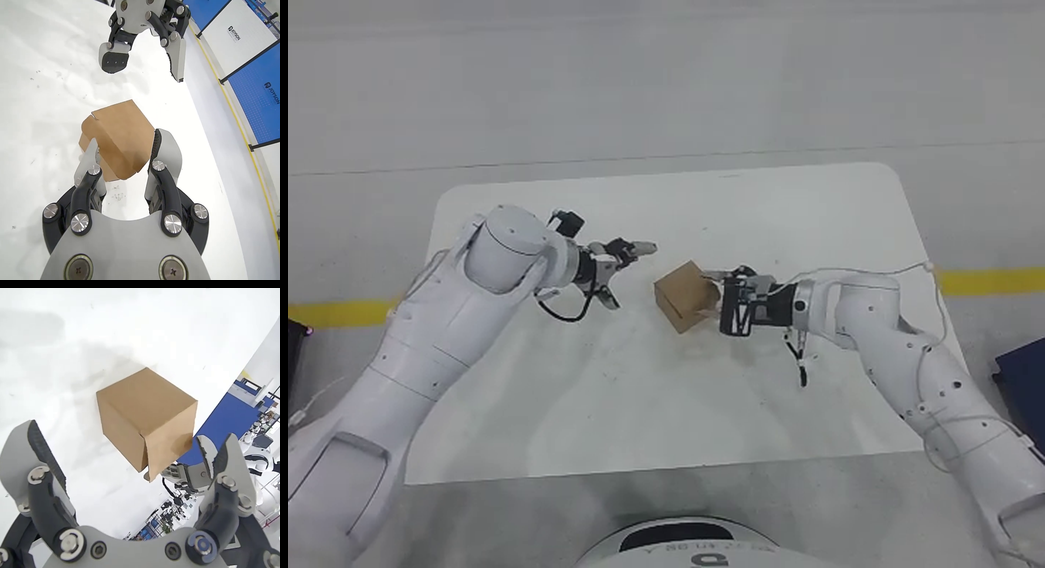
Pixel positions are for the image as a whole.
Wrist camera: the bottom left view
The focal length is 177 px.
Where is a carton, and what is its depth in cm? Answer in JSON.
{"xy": [144, 413], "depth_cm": 17.9}
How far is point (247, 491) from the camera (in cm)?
8.5
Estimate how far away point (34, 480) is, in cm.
7.6
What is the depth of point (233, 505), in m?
0.075
